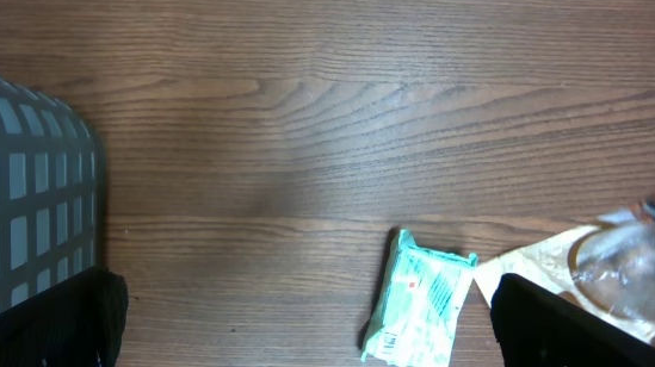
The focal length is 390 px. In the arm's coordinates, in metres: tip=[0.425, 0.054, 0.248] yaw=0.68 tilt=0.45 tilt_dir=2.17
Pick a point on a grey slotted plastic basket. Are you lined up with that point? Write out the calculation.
Grey slotted plastic basket: at (12, 153)
Where the gripper would land: (291, 189)
Gap right in the image ≈ -0.144 m
Gap up in the image ≈ 0.032 m
Image right, in the arm's axes = (cos(yaw), sin(yaw)) = (cos(0.68), sin(0.68)) = (0.778, 0.629)
Image up, in the arm's axes = (-sin(yaw), cos(yaw)) = (-0.629, 0.778)
Move = gap right × image right + gap up × image up = -0.144 × (0.778, 0.629) + 0.032 × (-0.629, 0.778) = (-0.132, -0.066) m
Target = tip + move = (0.425, 0.054) + (-0.132, -0.066) = (0.293, -0.012) m
Length of the move = √((-0.132)² + (-0.066)²) = 0.148 m
Lined up (within 0.02 m)? 0.148 ≥ 0.02, so no
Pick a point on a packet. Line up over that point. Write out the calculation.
Packet: at (428, 275)
Where the gripper would land: (291, 189)
Gap right in the image ≈ 0.116 m
Gap up in the image ≈ -0.069 m
Image right, in the arm's axes = (cos(yaw), sin(yaw)) = (cos(0.68), sin(0.68)) = (0.778, 0.629)
Image up, in the arm's axes = (-sin(yaw), cos(yaw)) = (-0.629, 0.778)
Move = gap right × image right + gap up × image up = 0.116 × (0.778, 0.629) + (-0.069) × (-0.629, 0.778) = (0.134, 0.019) m
Target = tip + move = (0.425, 0.054) + (0.134, 0.019) = (0.559, 0.073) m
Length of the move = √(0.134² + 0.019²) = 0.135 m
Lined up before the move (within 0.02 m)? 0.135 ≥ 0.02, so no
